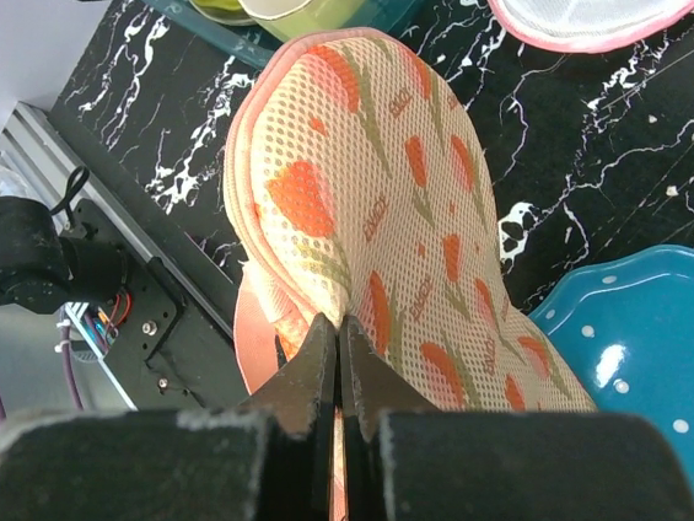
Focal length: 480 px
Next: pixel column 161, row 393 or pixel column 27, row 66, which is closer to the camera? Pixel column 161, row 393
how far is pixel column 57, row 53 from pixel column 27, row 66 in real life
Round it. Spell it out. Four centimetres
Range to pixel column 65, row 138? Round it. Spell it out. Fifty-seven centimetres
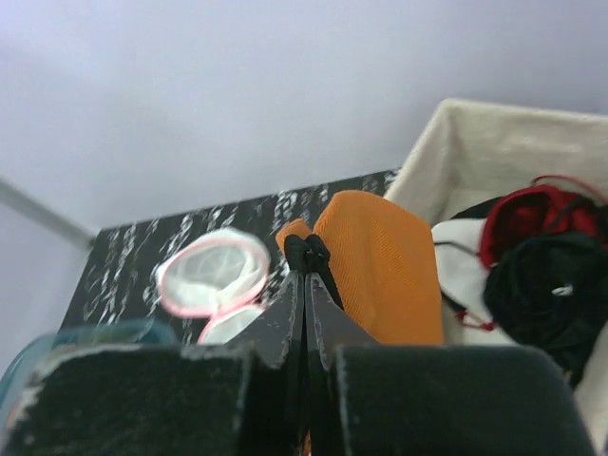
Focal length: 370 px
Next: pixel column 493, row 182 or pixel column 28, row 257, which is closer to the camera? Pixel column 493, row 182
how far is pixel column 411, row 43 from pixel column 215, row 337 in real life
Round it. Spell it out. Fifty-three centimetres
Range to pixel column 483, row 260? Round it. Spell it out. Forty-five centimetres
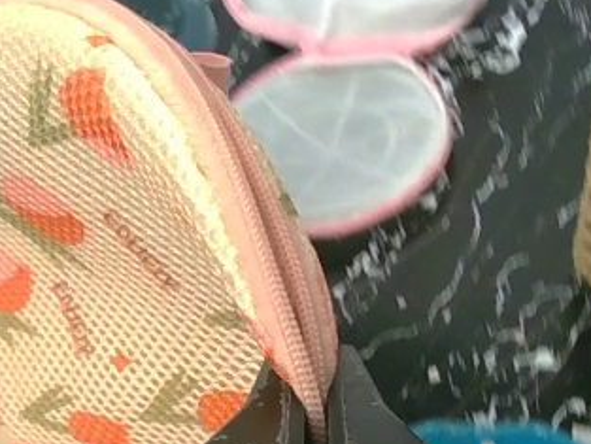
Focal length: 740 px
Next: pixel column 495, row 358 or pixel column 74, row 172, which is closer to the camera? Pixel column 74, row 172
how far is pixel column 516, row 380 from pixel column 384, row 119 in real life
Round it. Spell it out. Twenty centimetres
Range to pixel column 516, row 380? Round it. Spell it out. Thirty-six centimetres
